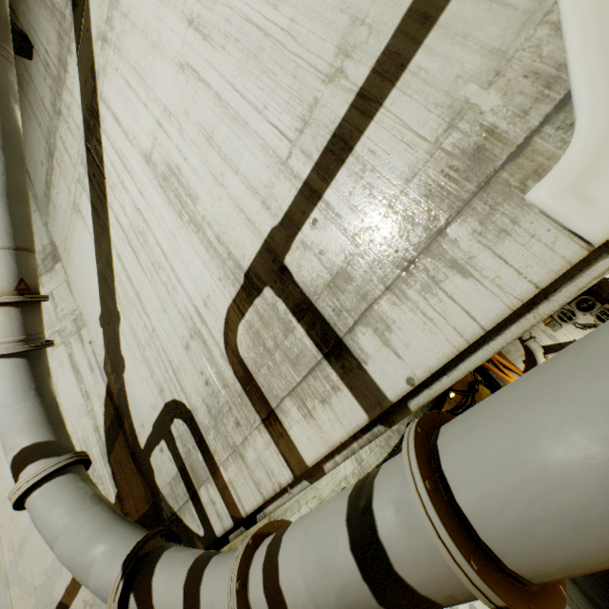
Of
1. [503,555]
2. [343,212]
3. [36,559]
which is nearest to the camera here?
[503,555]

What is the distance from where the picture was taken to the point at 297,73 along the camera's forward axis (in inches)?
75.1

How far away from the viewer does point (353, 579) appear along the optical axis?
1192mm

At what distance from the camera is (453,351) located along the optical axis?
145cm

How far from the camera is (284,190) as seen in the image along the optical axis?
205 centimetres

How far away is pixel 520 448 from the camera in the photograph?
0.85 meters

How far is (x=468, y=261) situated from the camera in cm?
138

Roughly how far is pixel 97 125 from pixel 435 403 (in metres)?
9.58

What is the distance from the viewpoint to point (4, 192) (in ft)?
10.0

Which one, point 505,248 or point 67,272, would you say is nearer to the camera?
point 505,248

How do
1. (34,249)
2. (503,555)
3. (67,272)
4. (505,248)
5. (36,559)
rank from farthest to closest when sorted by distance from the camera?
1. (67,272)
2. (36,559)
3. (34,249)
4. (505,248)
5. (503,555)

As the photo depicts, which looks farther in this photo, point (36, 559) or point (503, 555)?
point (36, 559)

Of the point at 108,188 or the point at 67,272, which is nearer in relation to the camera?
the point at 108,188

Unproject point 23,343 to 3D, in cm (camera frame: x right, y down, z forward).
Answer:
(-290, 41, 314)

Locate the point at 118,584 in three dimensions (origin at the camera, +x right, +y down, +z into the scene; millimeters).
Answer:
(-1393, 2098, 2279)

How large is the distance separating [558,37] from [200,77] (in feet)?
8.06

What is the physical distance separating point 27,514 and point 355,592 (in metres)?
5.09

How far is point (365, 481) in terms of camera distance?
1.34 meters

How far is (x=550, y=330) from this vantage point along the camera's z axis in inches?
606

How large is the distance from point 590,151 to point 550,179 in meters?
0.12

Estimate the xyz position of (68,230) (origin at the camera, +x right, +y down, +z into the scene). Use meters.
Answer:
(-4.00, -1.25, 5.14)

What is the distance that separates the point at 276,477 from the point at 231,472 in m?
0.58

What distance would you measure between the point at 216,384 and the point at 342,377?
135 centimetres
